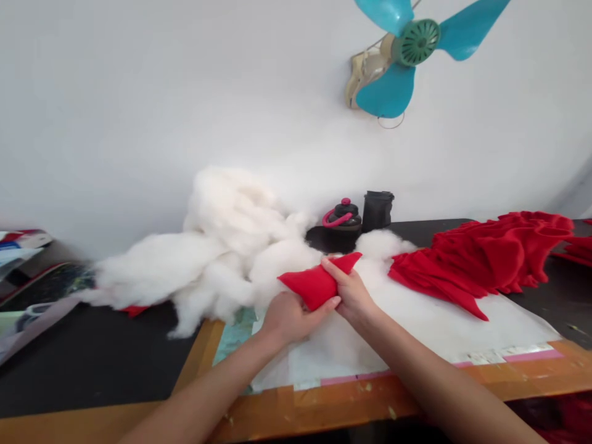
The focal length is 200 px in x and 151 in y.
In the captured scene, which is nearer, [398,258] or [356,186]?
[398,258]

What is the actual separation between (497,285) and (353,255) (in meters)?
0.31

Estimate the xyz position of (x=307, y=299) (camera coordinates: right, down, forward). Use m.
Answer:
(0.016, 0.146, 0.276)

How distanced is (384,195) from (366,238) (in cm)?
18.0

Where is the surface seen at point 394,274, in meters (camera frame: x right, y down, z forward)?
(0.228, 0.162, 0.437)

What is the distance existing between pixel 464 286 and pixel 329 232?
1.370ft

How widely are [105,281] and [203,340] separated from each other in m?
0.26

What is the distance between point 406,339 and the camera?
0.822ft

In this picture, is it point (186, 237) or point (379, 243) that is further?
point (379, 243)

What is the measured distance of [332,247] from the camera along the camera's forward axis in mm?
714

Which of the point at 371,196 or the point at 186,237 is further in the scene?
the point at 371,196

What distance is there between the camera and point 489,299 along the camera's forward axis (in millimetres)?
384

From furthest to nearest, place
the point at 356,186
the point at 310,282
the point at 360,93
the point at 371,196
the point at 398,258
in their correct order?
the point at 356,186
the point at 371,196
the point at 398,258
the point at 360,93
the point at 310,282

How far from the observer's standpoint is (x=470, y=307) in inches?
13.66

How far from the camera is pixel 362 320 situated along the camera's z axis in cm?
27.3

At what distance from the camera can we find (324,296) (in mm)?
285

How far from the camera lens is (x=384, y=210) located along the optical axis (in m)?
0.58

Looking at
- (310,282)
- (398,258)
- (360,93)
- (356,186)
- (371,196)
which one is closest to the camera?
(310,282)

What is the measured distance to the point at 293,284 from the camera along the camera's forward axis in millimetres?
274

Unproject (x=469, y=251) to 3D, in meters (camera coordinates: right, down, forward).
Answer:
(0.371, 0.084, 0.392)

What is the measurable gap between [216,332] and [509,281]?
560 millimetres

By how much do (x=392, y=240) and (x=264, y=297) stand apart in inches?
13.91

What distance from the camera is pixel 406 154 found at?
0.58 m
